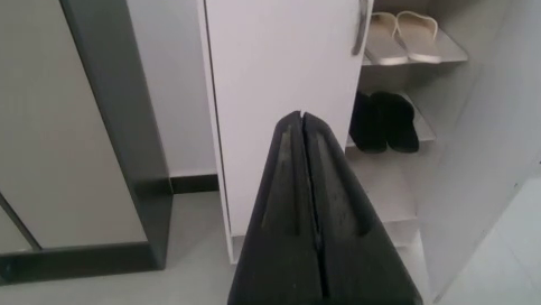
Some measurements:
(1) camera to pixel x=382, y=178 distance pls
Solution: 1030 mm.
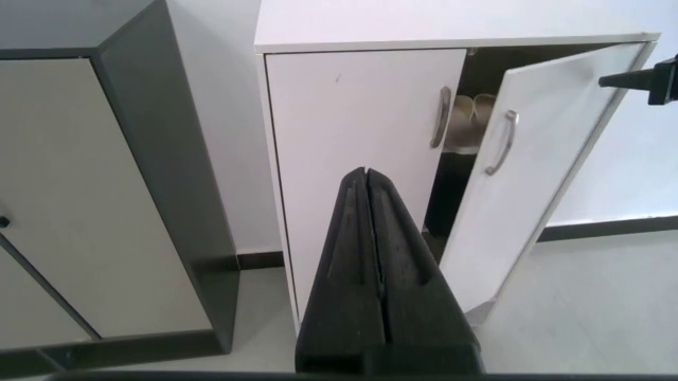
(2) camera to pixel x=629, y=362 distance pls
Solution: 927 mm.
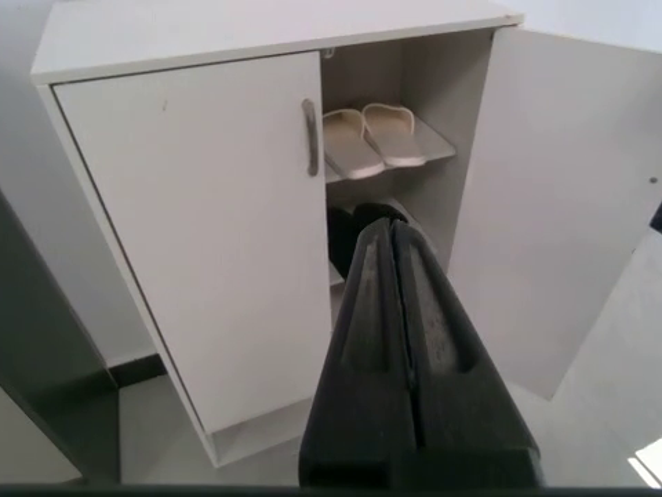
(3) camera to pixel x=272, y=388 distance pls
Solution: 816 mm.
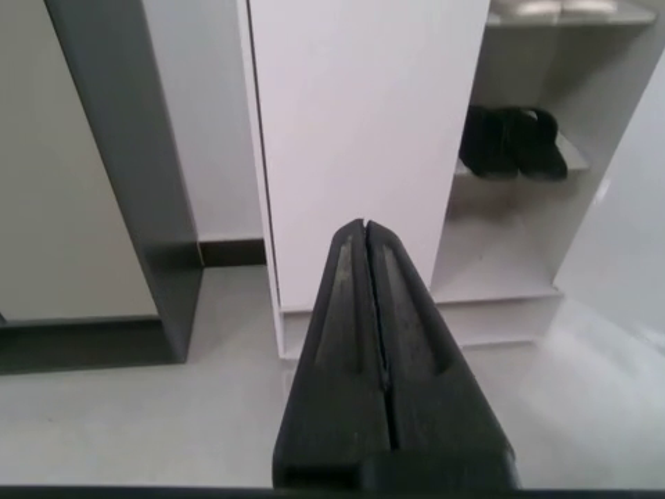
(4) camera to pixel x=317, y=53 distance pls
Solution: 504 mm.
